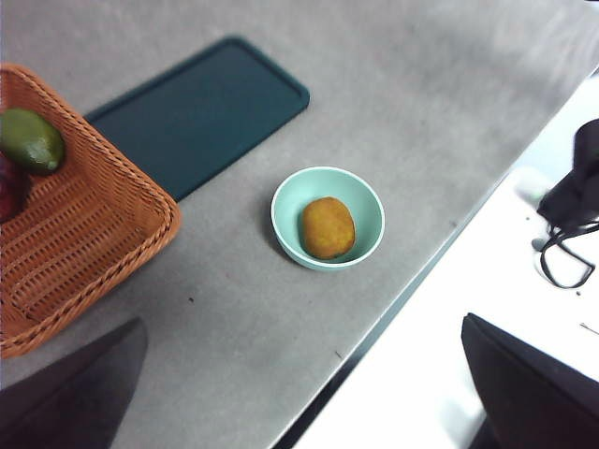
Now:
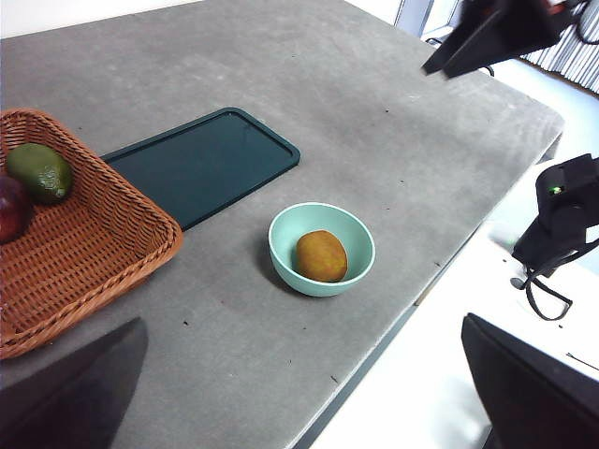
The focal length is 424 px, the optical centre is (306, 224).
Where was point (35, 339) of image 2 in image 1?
[41, 335]
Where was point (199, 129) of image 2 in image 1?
[198, 67]
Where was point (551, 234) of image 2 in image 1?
[582, 197]
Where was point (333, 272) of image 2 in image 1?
[339, 247]
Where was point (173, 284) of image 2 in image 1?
[177, 258]
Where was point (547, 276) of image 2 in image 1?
[572, 237]
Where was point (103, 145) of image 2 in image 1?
[95, 94]
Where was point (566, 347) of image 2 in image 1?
[581, 318]
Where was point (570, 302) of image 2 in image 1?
[593, 267]
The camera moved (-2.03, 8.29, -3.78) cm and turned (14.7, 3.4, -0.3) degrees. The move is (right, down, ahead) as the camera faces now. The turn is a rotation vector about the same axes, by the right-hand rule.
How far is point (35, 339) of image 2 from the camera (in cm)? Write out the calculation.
Same point in image 1: (41, 335)
Lens distortion: small
Corrected for the turn = (41, 335) rotated by (-14.7, -3.4, 0.3) degrees = (-29, 469)
Parallax in y = 469 - 339 = 130 px
Pixels from centre = 469 - 224 = 245 px
Depth = (focal length · move down - pixels from centre · move ahead) / parallax = (424 · 8.29 - 245 · (-3.78)) / 130 = (3514.96 - (-926.1)) / 130 = 4441.06 / 130 = 34.2 cm
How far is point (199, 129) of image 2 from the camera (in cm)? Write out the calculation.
Same point in image 1: (198, 67)
Lens distortion: small
Corrected for the turn = (198, 67) rotated by (-14.7, -3.4, 0.3) degrees = (178, 180)
Parallax in y = 180 - 129 = 51 px
Pixels from centre = 180 - 224 = -44 px
Depth = (focal length · move down - pixels from centre · move ahead) / parallax = (424 · 8.29 - (-44) · (-3.78)) / 51 = (3514.96 - 166.32) / 51 = 3348.64 / 51 = 65.7 cm
